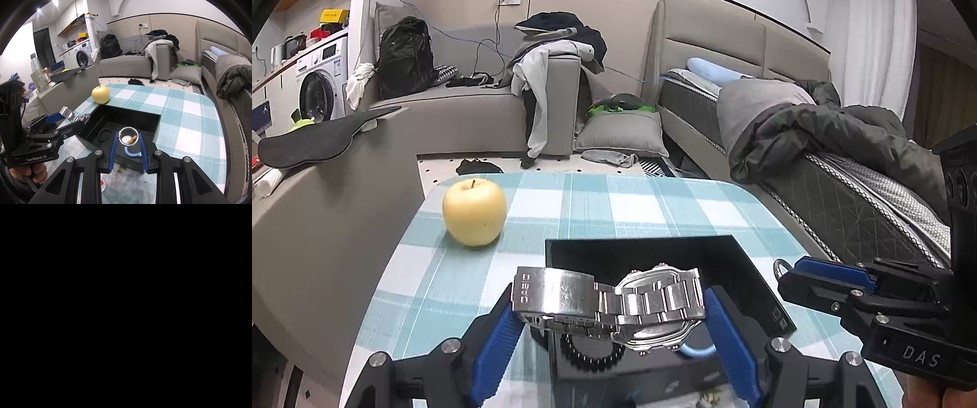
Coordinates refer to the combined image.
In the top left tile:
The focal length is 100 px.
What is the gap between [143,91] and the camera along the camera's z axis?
435mm

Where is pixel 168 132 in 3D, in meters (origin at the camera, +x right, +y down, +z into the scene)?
(0.110, 0.066, 0.249)

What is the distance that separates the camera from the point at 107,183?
16.2 cm

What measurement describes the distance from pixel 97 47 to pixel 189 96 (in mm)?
1952

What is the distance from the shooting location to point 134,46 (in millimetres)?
1540

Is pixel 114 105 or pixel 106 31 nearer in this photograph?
pixel 114 105

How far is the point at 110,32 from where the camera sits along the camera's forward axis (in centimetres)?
153.5

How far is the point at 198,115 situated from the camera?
0.27m

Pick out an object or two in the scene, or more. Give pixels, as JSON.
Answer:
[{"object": "light blue bangle", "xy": [131, 154]}, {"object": "black bead bracelet", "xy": [105, 134]}, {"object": "silver ring", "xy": [121, 135]}]

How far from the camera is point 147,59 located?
113.3 cm

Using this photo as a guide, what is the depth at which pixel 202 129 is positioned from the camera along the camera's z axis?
0.740 feet

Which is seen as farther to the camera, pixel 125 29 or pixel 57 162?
pixel 125 29

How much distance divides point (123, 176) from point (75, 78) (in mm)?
466

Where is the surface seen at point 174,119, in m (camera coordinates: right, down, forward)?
(0.143, 0.035, 0.279)

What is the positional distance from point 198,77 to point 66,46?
10.406 ft

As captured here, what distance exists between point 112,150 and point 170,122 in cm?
23.9

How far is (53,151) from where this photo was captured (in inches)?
2.95
